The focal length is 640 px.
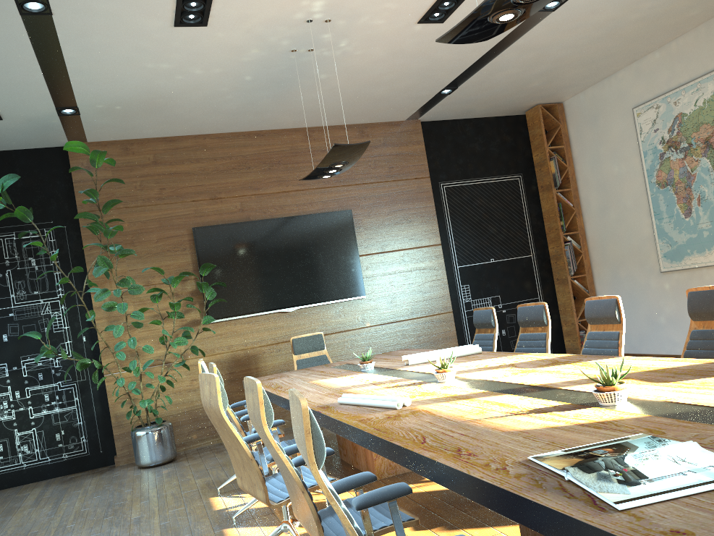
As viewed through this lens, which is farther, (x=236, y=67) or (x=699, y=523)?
(x=236, y=67)

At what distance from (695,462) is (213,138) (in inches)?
282

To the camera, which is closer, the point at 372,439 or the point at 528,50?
the point at 372,439

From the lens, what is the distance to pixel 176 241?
7.67 m

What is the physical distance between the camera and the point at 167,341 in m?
7.51

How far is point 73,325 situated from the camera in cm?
731

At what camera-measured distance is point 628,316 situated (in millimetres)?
8527

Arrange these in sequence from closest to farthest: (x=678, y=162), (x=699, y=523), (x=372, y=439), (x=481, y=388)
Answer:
(x=699, y=523)
(x=372, y=439)
(x=481, y=388)
(x=678, y=162)

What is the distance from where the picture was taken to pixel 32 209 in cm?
688

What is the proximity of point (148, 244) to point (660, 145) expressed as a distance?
20.2ft

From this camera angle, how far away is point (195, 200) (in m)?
7.80

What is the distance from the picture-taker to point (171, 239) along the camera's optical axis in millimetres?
7656

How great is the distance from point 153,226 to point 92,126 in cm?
128

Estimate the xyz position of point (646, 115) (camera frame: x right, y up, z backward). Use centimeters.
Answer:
(350, 184, -781)

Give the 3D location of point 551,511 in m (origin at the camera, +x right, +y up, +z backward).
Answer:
(0.47, -0.59, -1.53)

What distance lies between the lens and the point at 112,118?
22.5ft

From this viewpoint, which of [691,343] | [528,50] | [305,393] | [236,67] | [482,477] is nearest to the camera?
[482,477]

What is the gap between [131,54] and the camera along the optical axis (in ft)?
17.8

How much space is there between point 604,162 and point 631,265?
1.43 m

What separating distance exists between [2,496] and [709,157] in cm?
834

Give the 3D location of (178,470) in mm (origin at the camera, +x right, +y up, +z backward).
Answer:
(-1803, -2043, -6397)

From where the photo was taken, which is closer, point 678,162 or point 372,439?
point 372,439

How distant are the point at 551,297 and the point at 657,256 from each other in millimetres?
1810
